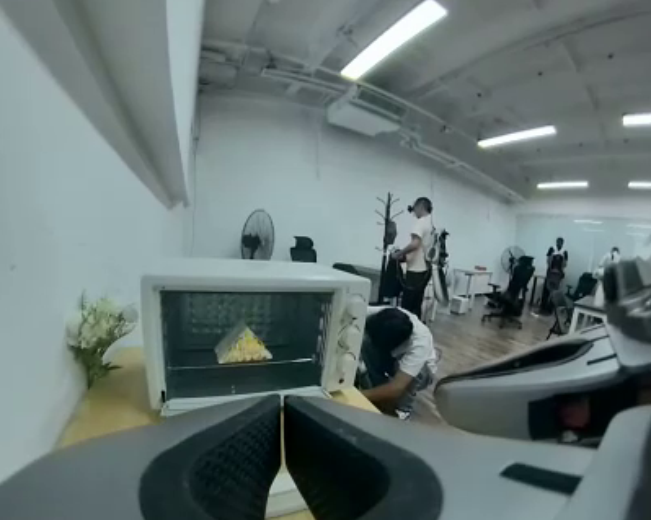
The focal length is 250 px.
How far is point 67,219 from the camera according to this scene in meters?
0.304

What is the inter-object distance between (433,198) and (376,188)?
1.330 metres

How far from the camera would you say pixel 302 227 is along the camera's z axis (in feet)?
11.018

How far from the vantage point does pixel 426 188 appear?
442.6 cm

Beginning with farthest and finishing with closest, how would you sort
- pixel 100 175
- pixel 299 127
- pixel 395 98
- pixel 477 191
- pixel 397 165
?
1. pixel 477 191
2. pixel 397 165
3. pixel 299 127
4. pixel 395 98
5. pixel 100 175

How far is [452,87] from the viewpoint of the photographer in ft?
9.852

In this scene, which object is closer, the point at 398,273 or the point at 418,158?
the point at 398,273

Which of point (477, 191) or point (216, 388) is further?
point (477, 191)

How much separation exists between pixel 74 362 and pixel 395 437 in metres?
0.572

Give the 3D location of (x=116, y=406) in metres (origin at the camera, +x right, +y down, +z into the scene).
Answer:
(-0.390, 0.284, 0.318)

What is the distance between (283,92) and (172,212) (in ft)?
7.669

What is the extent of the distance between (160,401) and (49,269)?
0.300m

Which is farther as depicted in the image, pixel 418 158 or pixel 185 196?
pixel 418 158

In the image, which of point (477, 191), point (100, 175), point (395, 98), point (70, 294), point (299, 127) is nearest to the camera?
point (70, 294)

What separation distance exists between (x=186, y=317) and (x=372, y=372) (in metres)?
1.366

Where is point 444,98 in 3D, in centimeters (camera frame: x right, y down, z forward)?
(183.7, -238.3, 329.2)

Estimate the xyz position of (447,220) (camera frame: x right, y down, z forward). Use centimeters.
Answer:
(238.3, -76.9, 471.6)

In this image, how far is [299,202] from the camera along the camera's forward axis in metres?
3.331

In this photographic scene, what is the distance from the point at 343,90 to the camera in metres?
2.951

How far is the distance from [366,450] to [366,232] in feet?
12.655

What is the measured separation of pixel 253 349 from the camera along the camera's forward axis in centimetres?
43.0

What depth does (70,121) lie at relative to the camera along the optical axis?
269 mm

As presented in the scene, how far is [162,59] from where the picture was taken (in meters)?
0.388
